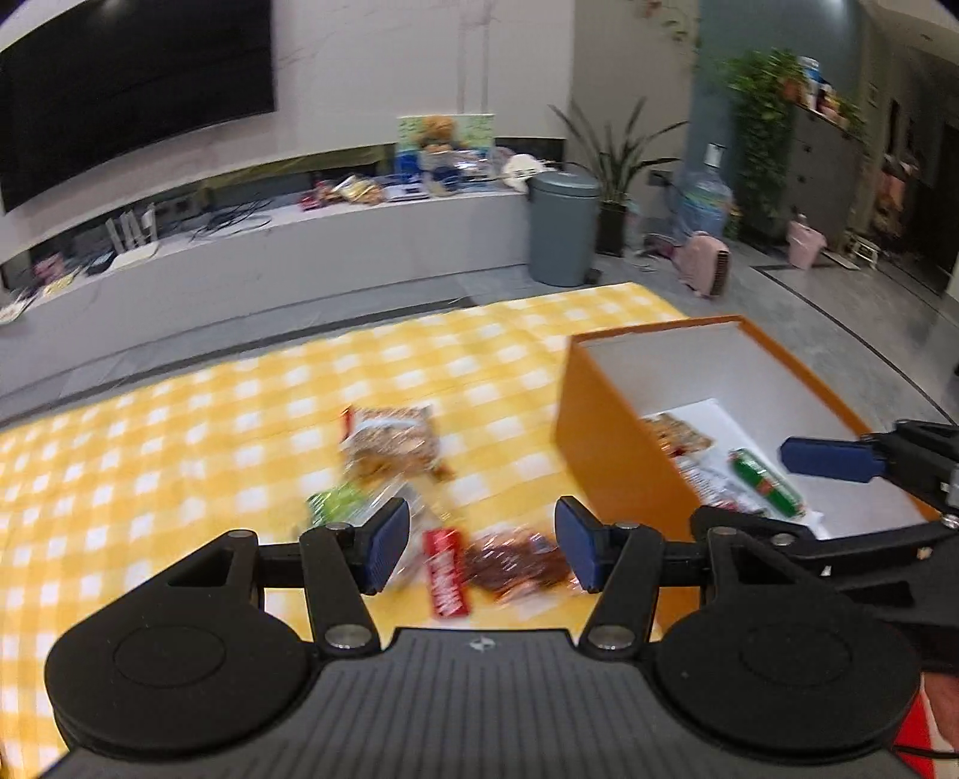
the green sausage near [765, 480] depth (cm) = 34
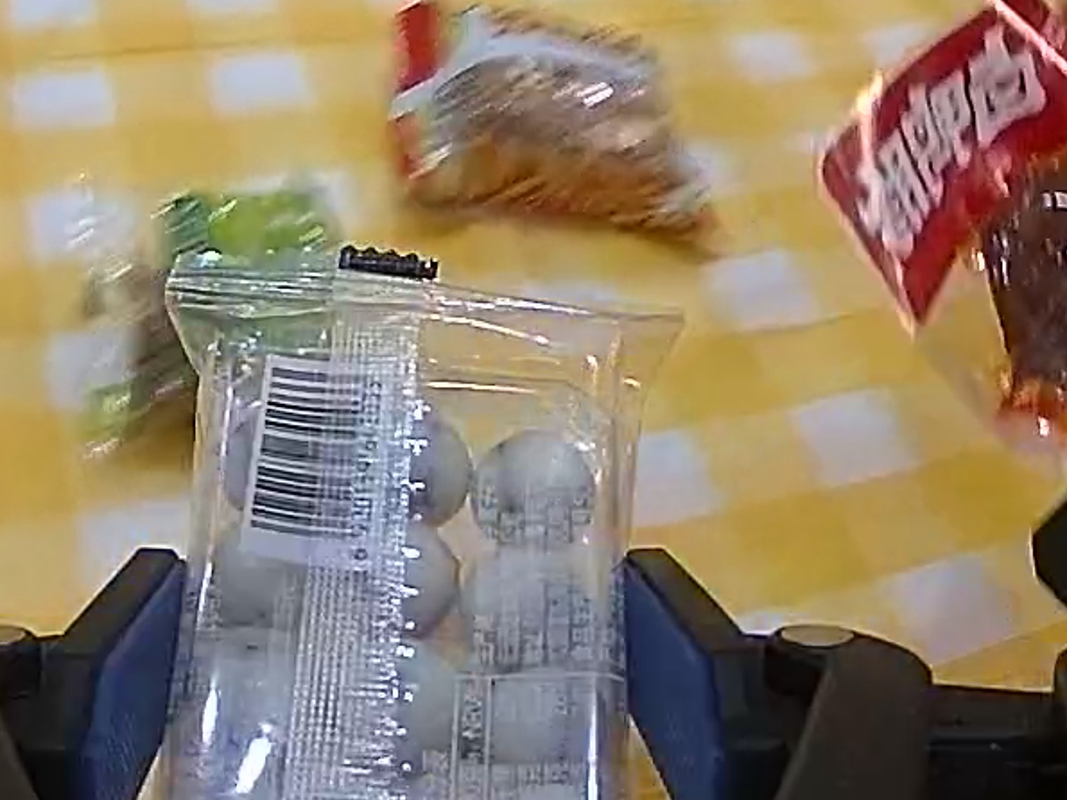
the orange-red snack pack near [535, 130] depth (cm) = 36
